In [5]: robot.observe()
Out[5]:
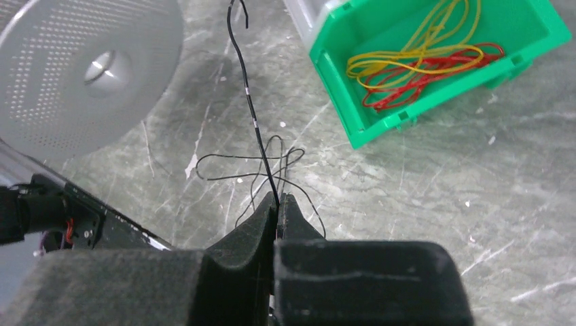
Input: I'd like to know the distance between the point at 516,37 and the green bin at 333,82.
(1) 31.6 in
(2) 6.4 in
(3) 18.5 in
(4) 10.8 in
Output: 2
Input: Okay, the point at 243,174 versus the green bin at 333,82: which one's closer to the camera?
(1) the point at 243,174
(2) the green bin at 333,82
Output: 2
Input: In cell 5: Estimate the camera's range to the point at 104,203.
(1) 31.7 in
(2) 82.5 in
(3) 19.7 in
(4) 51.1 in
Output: 3
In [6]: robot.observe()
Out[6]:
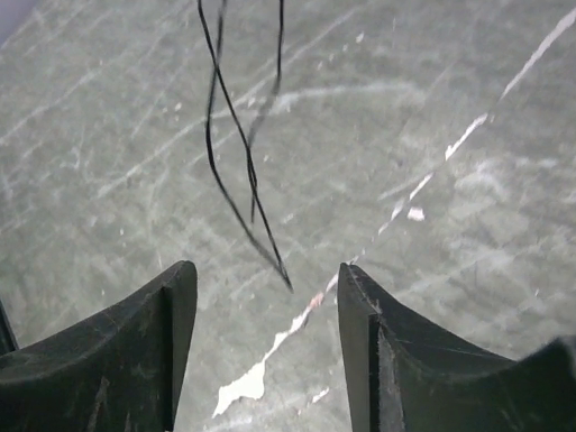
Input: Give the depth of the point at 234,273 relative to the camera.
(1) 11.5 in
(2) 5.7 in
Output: 1
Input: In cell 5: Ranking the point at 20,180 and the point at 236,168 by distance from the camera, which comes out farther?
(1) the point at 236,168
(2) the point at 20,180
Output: 2
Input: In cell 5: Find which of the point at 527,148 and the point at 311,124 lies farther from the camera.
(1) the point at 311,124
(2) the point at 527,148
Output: 1
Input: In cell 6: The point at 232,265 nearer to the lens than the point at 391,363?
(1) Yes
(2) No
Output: 2
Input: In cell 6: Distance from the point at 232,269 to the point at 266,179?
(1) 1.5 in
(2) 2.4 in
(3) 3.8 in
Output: 2
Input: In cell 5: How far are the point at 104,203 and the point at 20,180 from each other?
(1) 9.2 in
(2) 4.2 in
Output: 1
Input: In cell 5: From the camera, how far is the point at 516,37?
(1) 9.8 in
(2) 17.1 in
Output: 1
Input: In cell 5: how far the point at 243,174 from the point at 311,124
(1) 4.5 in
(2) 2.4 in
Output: 1
